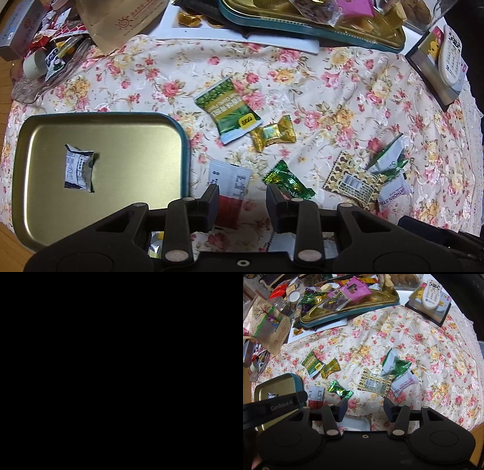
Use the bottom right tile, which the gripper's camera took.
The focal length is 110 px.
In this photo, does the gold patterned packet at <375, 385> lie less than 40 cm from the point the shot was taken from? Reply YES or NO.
YES
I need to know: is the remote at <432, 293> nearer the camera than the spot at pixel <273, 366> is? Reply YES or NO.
YES
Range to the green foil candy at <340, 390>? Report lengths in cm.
24.6 cm
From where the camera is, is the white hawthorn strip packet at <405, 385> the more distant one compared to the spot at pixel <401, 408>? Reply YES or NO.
YES
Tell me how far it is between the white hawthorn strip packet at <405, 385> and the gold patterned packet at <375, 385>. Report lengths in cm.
6.2 cm
